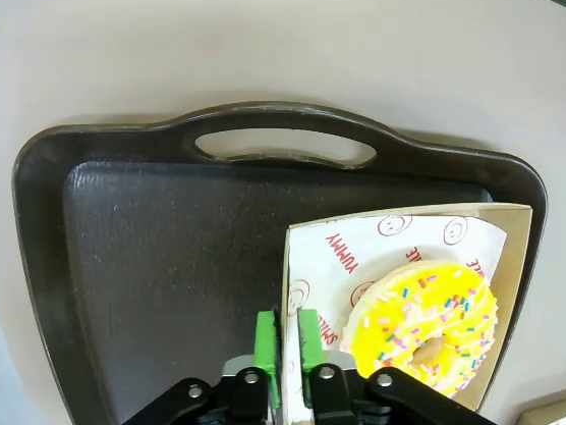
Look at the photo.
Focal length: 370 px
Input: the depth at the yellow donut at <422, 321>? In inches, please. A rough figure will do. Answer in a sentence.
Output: The distance from the camera to the yellow donut at <422, 321> is 6 in.
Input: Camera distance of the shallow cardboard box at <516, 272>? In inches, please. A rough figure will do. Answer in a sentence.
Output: From where the picture was taken, the shallow cardboard box at <516, 272> is about 6 in away.
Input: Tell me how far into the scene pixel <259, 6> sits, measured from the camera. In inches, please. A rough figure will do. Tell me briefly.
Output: The distance between the lens and pixel <259, 6> is 6 in.
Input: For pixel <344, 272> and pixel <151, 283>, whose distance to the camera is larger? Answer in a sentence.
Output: Seen from the camera, of pixel <344, 272> and pixel <151, 283> the further one is pixel <151, 283>.
